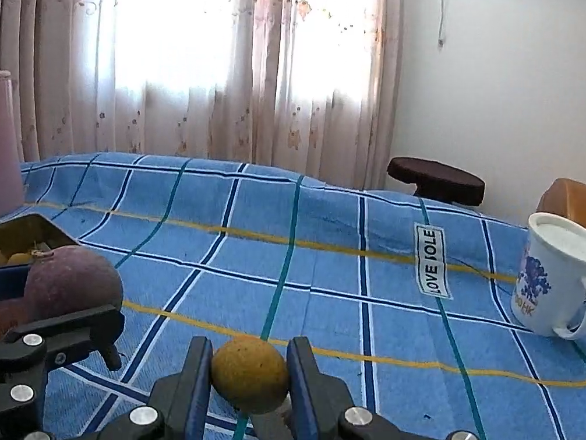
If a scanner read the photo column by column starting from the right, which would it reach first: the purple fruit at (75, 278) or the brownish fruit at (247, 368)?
the brownish fruit

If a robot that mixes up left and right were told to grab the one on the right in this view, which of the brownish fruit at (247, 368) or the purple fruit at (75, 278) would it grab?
the purple fruit

